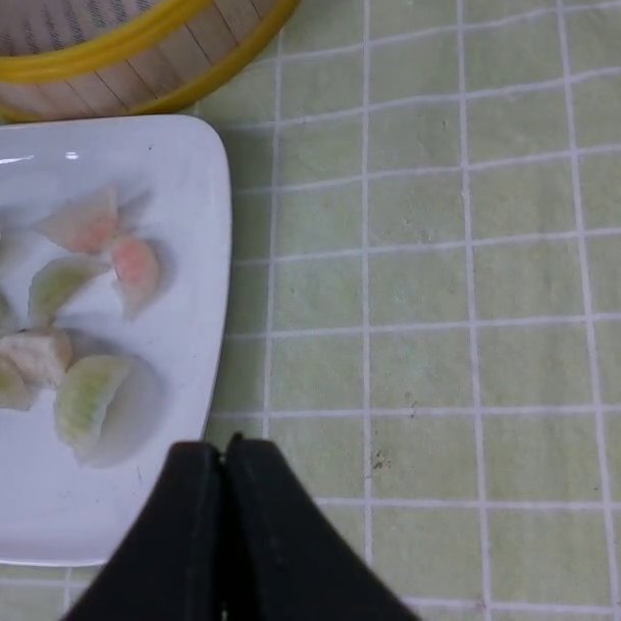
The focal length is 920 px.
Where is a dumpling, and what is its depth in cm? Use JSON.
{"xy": [96, 374], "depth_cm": 44.8}
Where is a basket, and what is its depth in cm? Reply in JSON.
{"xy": [164, 51], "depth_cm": 47.8}
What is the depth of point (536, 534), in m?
0.375
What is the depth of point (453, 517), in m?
0.389
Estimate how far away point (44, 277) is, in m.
0.493
